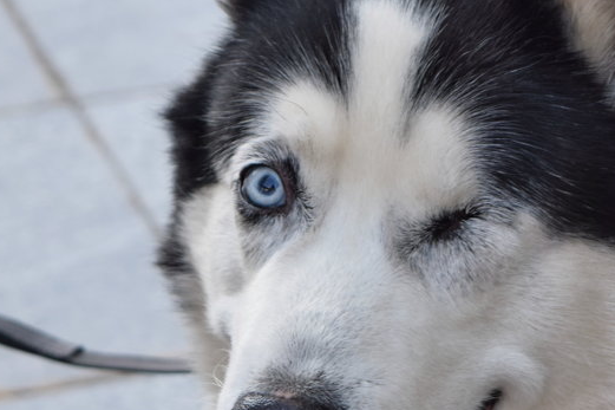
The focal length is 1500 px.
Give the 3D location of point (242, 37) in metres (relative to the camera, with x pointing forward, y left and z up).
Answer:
(2.56, 0.11, 0.28)

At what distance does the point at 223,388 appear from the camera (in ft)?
7.11

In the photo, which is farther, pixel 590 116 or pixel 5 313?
pixel 5 313

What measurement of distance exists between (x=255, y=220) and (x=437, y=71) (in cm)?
37

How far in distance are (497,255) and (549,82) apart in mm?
292

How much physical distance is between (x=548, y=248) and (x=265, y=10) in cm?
68

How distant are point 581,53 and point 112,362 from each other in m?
1.34

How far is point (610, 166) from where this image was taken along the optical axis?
2.20m

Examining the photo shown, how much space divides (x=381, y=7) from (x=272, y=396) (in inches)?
25.3

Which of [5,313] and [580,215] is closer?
[580,215]

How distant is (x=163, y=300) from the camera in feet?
15.8

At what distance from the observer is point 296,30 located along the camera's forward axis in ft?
7.85

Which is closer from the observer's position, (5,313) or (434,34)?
(434,34)

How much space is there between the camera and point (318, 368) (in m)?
2.05

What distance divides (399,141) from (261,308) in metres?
0.32

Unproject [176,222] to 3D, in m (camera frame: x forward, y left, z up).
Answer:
(2.60, 0.23, -0.03)

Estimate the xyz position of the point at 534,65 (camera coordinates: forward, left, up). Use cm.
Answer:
(228, -35, 21)

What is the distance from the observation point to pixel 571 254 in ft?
7.16

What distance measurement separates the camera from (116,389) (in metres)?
4.46

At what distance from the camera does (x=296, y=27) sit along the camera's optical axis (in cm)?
240

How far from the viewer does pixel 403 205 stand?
2203mm
